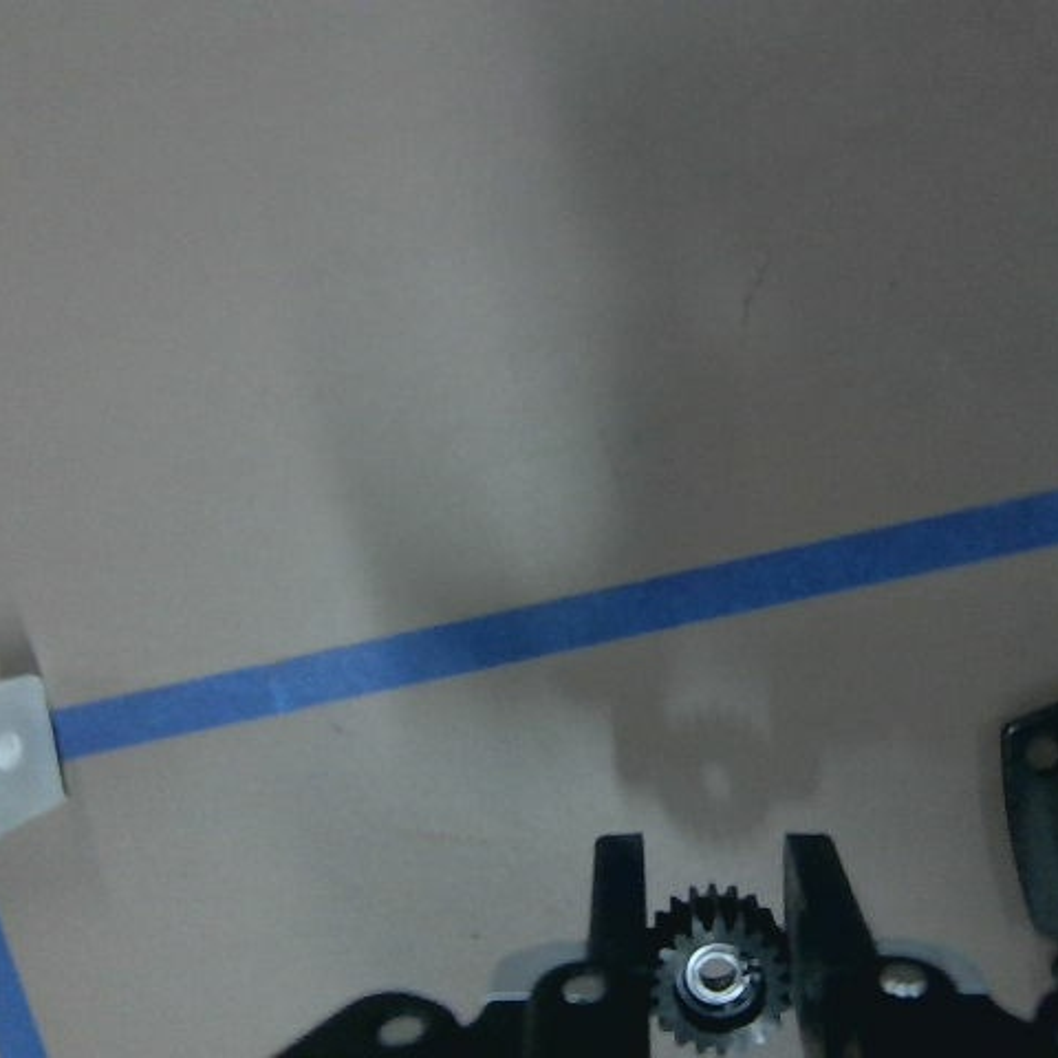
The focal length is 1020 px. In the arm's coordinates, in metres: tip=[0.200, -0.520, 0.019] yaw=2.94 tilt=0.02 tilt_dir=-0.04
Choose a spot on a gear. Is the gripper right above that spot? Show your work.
Gear: at (724, 979)
Going straight down, the gripper lands at: (713, 899)
Offset right in the picture ≈ 0.000 m
Offset up in the picture ≈ -0.006 m
Picture right, in the arm's axes = (cos(yaw), sin(yaw)) = (cos(2.94), sin(2.94)) = (-0.980, 0.200)
Picture up, in the arm's axes = (-sin(yaw), cos(yaw)) = (-0.200, -0.980)
Move = offset right × picture right + offset up × picture up = 0.000 × (-0.980, 0.200) + (-0.006) × (-0.200, -0.980) = (0.001, 0.006) m
Goal = tip + move = (0.200, -0.520) + (0.001, 0.006) = (0.201, -0.514) m
Length of the move = √(0.001² + 0.006²) = 0.006 m
Lined up (within 0.02 m)? 0.006 < 0.02, so yes
